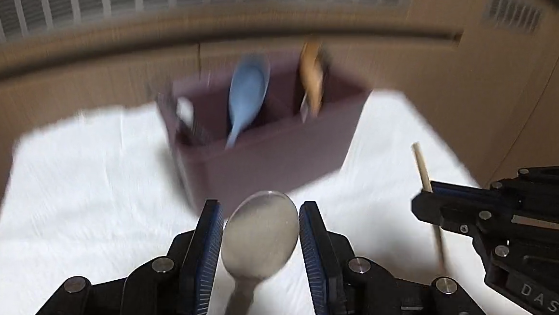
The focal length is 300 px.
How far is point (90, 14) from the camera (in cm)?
27.5
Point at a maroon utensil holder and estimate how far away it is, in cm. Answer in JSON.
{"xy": [283, 152], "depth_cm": 25.2}
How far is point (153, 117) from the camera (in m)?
0.368
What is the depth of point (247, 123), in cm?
28.6
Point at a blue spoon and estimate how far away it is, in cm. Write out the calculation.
Position in the image: (251, 74)
Edge pixels: (228, 98), (261, 106)
Size in the image = √((261 - 228)² + (106 - 98)²) = 34 px
Real size ≈ 3.1 cm
Depth = focal length × real size / size in the image = 300 × 3.1 / 34 = 27.4 cm
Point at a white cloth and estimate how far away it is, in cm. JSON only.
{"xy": [95, 200], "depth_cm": 27.8}
